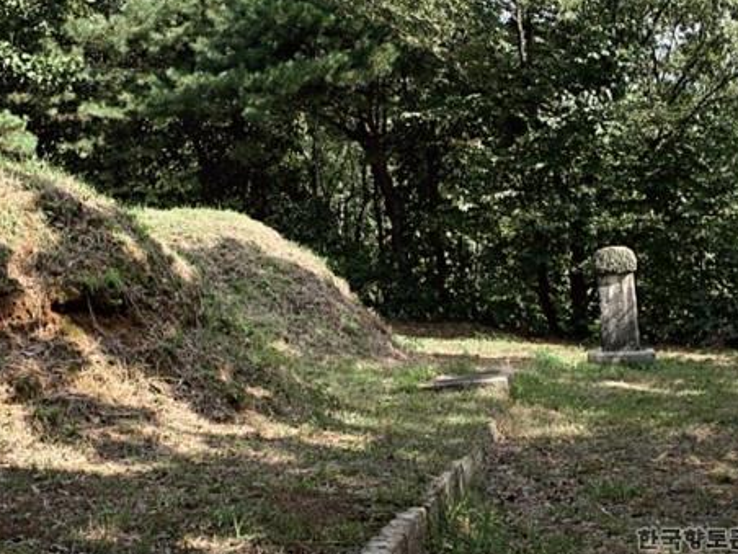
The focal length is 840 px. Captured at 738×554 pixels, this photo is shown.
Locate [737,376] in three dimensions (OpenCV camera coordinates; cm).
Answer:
(395, 107, 889)

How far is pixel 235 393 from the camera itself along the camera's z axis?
5462mm

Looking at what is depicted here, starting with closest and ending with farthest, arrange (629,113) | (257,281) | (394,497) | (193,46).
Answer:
(394,497)
(257,281)
(629,113)
(193,46)

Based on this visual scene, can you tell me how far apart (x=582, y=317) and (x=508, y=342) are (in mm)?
2203

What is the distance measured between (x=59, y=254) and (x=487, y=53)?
9.70m

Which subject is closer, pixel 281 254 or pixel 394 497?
pixel 394 497

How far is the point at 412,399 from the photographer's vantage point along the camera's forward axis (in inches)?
261

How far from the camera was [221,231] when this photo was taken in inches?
424

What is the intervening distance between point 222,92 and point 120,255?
31.2 feet

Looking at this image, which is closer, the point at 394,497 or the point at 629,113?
the point at 394,497

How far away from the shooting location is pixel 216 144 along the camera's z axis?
18.5 m

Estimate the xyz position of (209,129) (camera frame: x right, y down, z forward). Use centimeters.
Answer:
(-346, -319, 1831)

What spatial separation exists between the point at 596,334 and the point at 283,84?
675 centimetres

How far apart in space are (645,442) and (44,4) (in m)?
12.2

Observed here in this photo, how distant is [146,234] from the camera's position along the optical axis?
625 cm

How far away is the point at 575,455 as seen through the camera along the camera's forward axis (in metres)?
5.45

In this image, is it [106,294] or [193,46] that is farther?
[193,46]

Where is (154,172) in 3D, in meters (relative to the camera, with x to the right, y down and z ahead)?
(-4.71, -2.30, 18.55)

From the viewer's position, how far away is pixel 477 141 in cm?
1487

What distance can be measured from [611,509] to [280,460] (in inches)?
67.7

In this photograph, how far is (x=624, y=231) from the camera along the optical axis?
1328cm

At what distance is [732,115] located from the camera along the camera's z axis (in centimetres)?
1292

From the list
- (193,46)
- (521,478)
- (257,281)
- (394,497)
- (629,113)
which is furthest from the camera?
(193,46)
